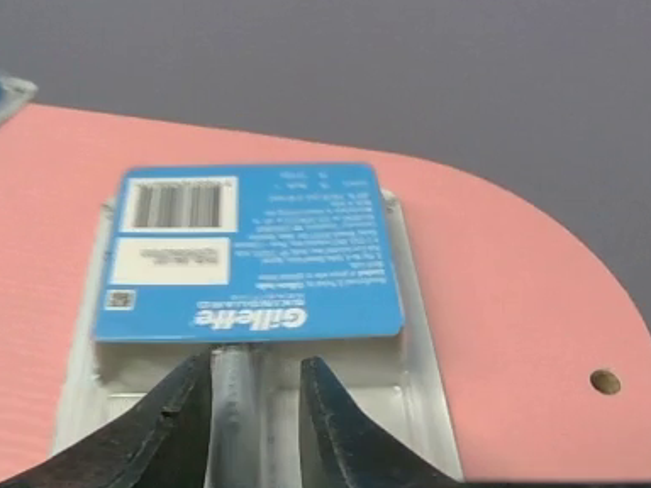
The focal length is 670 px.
Input: Sideways distance, fingertips to the blue pack near (226, 255)? Measure in cm.
Output: left 0.8 cm
Input: what is distance of the blue pack near (226, 255) to the camera
Measure in cm.
Output: 18.2 cm
